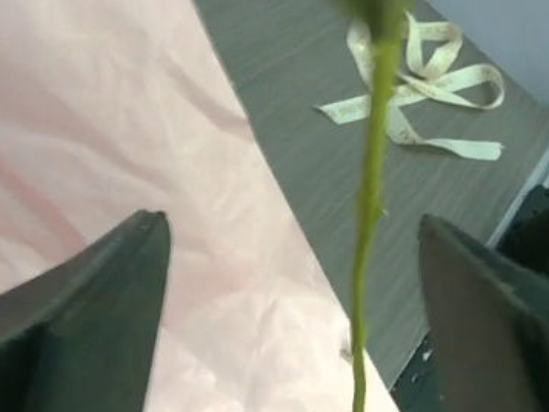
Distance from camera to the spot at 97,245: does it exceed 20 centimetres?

No.

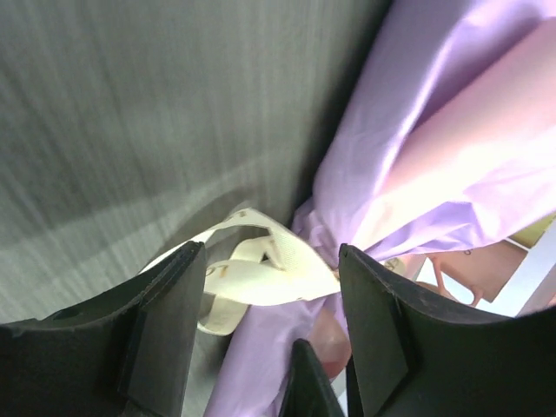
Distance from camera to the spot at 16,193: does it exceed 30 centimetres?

No.

